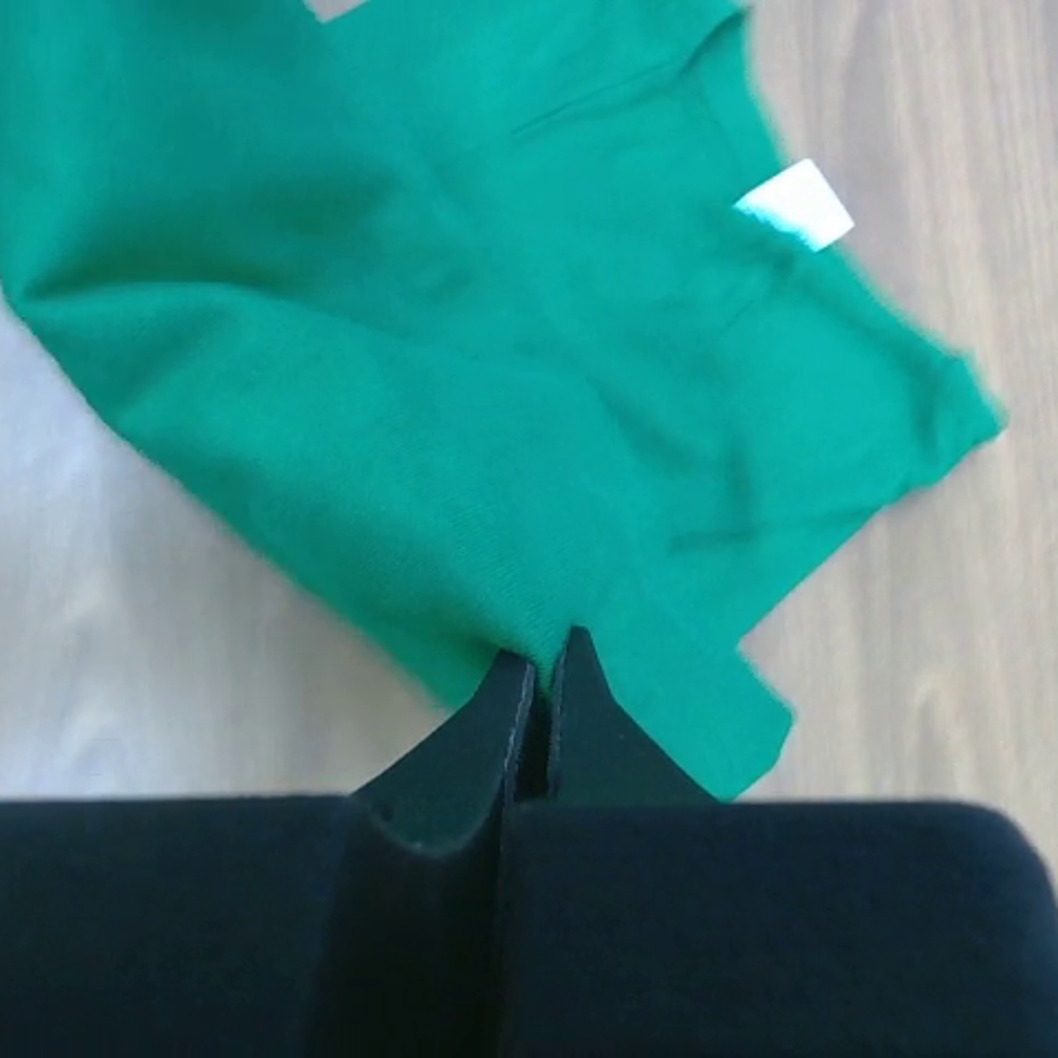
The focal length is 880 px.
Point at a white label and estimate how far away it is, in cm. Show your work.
Position in the image: (794, 206)
Edges: (770, 178), (818, 250)
Size in the image = sqrt((818 - 770)^2 + (250 - 178)^2) = 87 px
True size ≈ 3.2 cm
Depth = focal length * true size / size in the image = 880 * 3.2 / 87 = 32.4 cm
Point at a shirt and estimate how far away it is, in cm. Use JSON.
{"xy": [470, 331], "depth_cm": 27.6}
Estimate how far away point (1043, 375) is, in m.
0.35
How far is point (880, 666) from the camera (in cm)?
31.8
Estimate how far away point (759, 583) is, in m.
0.30
